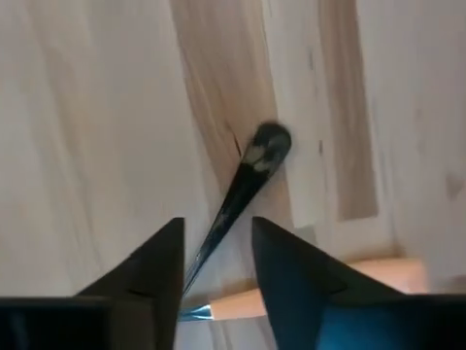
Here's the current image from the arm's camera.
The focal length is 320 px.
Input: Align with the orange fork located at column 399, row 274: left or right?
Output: That's right.
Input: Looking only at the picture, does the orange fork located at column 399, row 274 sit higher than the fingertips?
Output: No.
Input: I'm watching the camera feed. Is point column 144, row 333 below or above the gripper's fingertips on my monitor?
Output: Point column 144, row 333 appears below the gripper's fingertips in the picture.
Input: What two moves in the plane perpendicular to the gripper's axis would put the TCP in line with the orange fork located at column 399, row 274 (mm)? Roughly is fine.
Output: You'd move 94 millimetres right and 44 millimetres down.
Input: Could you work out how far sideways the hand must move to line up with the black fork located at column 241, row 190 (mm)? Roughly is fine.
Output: Something like 15 millimetres right.
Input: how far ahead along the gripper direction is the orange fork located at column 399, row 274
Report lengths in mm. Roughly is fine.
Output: The orange fork located at column 399, row 274: 35 millimetres.
